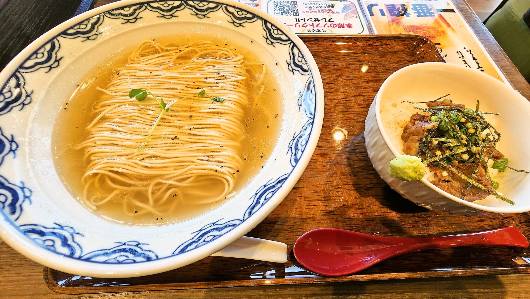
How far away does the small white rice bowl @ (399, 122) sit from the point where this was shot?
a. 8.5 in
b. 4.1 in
a
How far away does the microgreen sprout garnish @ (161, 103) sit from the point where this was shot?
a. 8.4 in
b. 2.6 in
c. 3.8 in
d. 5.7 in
a
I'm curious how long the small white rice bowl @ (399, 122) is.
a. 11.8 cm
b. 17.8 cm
a
